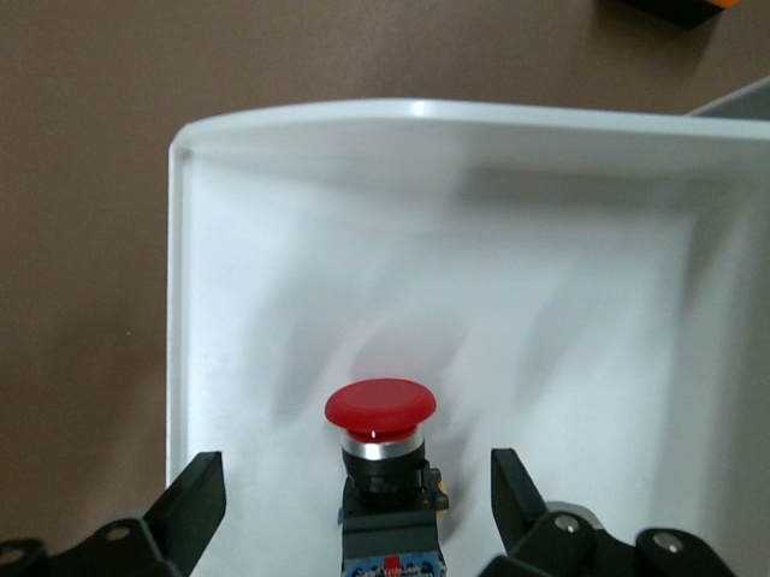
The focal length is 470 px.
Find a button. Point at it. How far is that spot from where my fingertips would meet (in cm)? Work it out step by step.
Where the fingertips would meet: pixel (356, 459), depth ~ 16.4 cm
Button: pixel (381, 411), depth ~ 16.4 cm
Ahead = object depth - fingertip depth = 16.4 - 16.4 = 0.0 cm
Right of the fingertips ~ 0.9 cm
Down from the fingertips ~ -1.7 cm
Distance = sqrt(ahead**2 + right**2 + down**2) = sqrt(0.0**2 + 0.9**2 + (-1.7)**2) = 1.9 cm
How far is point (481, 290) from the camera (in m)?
0.19
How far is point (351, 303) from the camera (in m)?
0.19
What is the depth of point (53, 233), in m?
0.32
